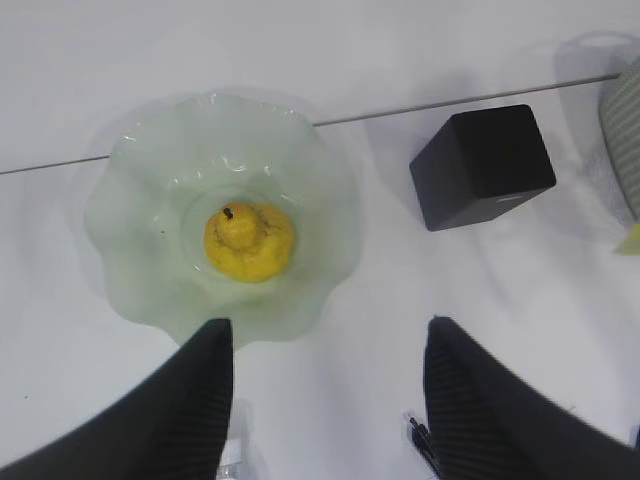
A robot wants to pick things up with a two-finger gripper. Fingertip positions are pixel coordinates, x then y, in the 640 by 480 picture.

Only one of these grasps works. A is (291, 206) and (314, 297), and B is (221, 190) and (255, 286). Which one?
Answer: B

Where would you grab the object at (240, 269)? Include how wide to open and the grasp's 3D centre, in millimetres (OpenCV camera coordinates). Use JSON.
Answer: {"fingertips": [[238, 188], [257, 284]], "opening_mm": 80, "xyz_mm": [-57, 9, 389]}

